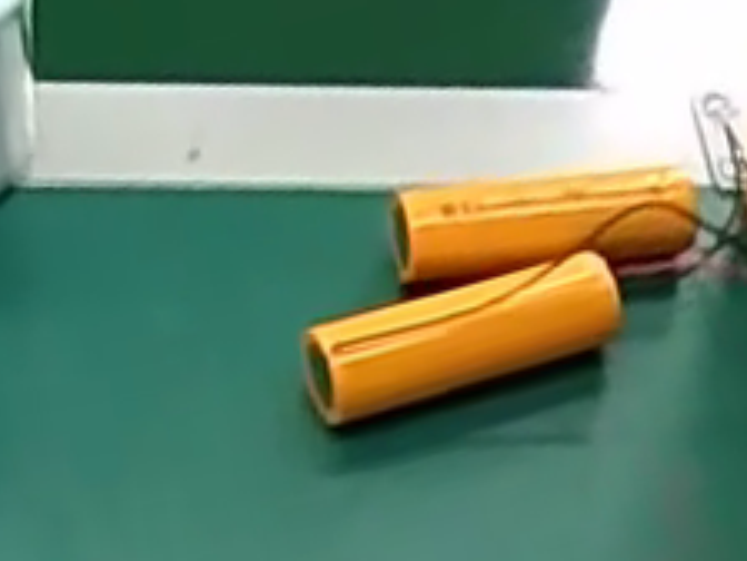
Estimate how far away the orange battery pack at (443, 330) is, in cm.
42.6
